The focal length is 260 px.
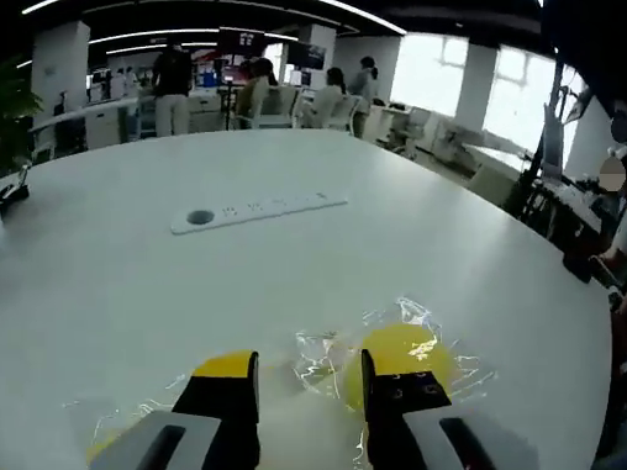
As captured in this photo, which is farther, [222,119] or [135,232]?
[222,119]

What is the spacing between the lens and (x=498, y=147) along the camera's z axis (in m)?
3.592

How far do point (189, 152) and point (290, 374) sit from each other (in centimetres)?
62.1

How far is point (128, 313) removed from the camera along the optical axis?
19.8cm

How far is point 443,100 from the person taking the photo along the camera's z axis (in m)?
4.268

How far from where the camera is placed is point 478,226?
46.7 centimetres

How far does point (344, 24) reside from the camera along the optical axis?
4.847m

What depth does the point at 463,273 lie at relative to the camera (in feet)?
1.067

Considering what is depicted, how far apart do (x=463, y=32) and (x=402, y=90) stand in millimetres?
2025

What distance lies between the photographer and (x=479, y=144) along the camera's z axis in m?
3.857

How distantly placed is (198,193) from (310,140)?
535 millimetres

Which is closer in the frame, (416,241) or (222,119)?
(416,241)

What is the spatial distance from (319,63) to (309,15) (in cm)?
287.8

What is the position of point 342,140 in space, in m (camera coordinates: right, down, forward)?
(0.110, -0.357, 0.936)

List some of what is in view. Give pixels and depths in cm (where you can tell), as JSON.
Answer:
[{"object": "white power strip", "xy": [258, 207], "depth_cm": 40.0}, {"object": "desk", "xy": [156, 280], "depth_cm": 24.1}, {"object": "round yellow block", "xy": [398, 358]}]

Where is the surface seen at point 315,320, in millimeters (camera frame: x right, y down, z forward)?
(2, 80, 237)

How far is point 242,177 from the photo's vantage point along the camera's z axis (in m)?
0.499

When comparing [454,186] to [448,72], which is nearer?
[454,186]
